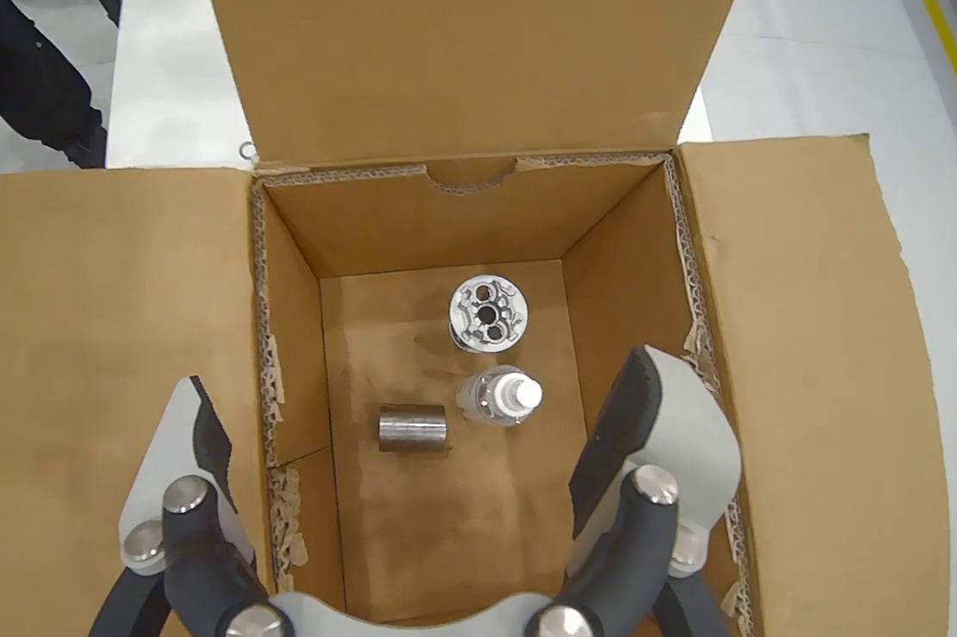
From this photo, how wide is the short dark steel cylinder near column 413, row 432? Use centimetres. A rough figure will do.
Approx. 3 centimetres.

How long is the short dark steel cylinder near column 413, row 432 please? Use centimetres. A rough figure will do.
Approx. 5 centimetres.

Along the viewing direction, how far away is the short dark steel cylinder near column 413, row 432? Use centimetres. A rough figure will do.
Approx. 31 centimetres.

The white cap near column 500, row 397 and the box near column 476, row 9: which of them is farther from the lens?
The white cap.

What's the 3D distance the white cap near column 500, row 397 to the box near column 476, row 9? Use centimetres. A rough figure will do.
Approx. 19 centimetres.

